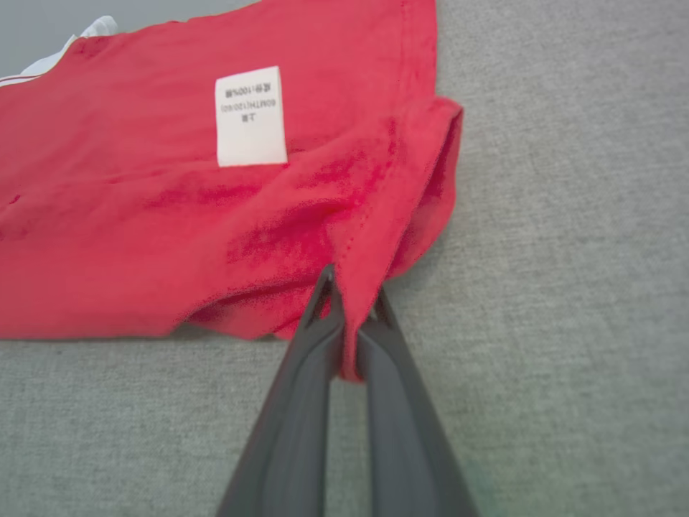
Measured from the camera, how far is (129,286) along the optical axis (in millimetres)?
130

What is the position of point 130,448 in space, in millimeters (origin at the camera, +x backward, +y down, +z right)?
(-112, 61, -69)

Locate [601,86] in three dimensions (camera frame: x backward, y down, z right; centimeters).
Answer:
(-12.9, -6.6, 9.9)

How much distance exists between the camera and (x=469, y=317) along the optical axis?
0.103 metres

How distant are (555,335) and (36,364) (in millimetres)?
186

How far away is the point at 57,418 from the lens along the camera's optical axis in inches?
4.87

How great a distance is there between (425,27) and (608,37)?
79mm

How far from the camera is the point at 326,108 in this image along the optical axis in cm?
15.5

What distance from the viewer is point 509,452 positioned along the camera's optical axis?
0.088 m

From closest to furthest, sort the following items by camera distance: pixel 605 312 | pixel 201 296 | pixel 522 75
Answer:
pixel 605 312
pixel 201 296
pixel 522 75

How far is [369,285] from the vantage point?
0.091 metres

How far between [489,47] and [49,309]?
216 mm

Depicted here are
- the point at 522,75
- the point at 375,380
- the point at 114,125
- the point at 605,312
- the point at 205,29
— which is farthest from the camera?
the point at 205,29

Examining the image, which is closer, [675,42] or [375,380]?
[375,380]

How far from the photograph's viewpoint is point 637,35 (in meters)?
0.138

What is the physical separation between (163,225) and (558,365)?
145 mm

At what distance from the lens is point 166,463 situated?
10.7 centimetres

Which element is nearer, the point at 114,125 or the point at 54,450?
the point at 54,450

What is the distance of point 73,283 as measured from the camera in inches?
5.51

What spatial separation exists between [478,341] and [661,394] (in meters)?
0.046

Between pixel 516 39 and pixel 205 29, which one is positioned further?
pixel 205 29

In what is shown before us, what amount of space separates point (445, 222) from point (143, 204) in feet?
0.391

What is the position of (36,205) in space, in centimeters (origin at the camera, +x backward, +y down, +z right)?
(-15.5, -2.4, -13.8)
